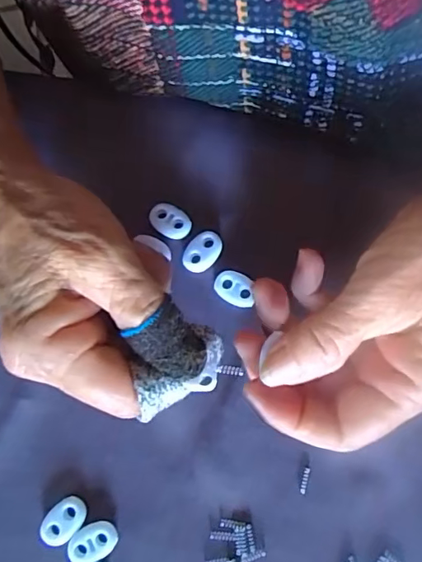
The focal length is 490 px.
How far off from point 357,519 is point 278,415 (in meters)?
0.073

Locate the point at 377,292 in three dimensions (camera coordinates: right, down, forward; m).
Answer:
(0.059, 0.004, 0.173)

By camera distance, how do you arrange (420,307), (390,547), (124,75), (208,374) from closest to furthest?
1. (420,307)
2. (208,374)
3. (390,547)
4. (124,75)

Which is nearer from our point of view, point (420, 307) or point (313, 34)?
point (420, 307)

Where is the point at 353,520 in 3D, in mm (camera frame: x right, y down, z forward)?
(66, 110, 223)

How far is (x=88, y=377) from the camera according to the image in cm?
18.0

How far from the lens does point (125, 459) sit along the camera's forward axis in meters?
0.237

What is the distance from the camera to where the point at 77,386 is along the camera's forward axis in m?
0.180

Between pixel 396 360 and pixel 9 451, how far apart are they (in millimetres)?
181

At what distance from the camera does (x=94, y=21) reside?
234mm

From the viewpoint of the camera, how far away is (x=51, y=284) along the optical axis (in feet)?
0.585

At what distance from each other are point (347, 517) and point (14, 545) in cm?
15.5

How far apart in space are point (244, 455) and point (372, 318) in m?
0.099

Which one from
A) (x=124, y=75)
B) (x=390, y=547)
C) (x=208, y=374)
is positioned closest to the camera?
(x=208, y=374)

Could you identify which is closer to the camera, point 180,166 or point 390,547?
point 390,547

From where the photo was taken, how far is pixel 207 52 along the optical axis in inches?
9.04

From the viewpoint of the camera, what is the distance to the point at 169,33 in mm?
221

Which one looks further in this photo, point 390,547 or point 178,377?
point 390,547

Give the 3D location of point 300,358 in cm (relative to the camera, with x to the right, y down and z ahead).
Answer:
(3.3, 2.9, 18.3)

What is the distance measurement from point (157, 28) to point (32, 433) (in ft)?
0.639

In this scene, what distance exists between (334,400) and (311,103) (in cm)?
14.0

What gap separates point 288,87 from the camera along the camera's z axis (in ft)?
0.776

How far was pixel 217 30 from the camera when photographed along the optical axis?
218mm
